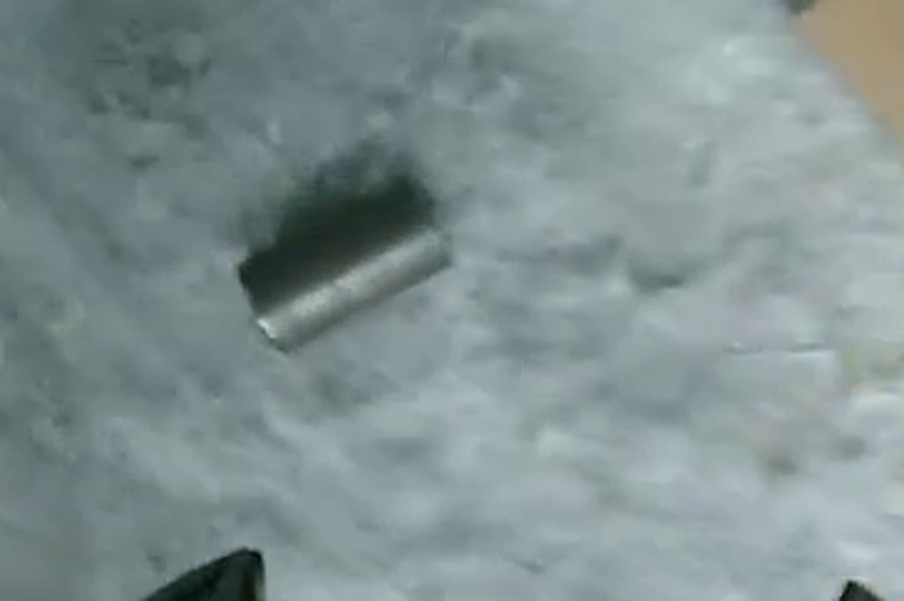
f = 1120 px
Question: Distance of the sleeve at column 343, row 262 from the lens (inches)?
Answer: 7.5 in

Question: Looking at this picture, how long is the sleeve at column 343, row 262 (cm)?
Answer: 3.9 cm

